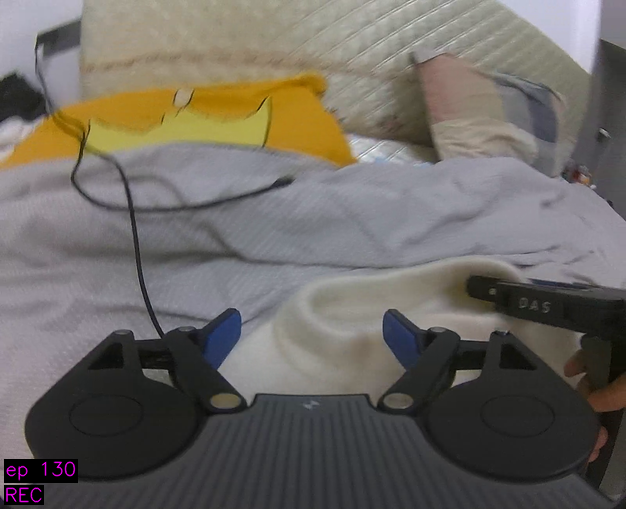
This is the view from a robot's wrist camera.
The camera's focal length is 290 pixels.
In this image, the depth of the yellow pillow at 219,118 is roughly 38.8 centimetres.
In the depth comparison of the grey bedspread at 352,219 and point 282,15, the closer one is the grey bedspread at 352,219.
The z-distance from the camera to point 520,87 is 58.0 centimetres.
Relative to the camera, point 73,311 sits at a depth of 17.2 centimetres.
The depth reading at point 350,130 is 66.9 centimetres.
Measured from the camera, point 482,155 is 51.9 centimetres away.
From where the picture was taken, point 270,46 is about 51.8 centimetres away.
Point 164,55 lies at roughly 46.7 centimetres from the camera.
